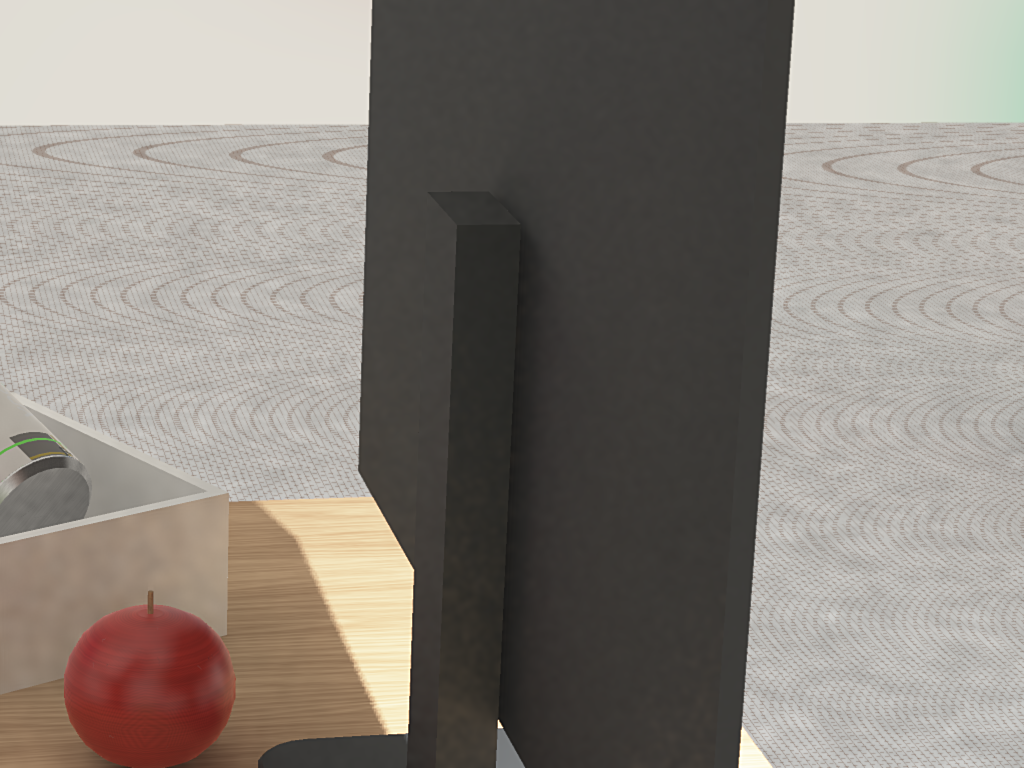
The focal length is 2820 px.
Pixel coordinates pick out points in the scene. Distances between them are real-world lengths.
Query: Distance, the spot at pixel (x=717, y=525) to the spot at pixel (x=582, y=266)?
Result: around 0.17 meters
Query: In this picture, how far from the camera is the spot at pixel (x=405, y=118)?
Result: around 1.29 meters
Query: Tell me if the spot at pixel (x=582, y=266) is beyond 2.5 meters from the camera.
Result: nope
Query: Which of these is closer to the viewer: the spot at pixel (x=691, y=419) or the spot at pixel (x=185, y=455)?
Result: the spot at pixel (x=691, y=419)
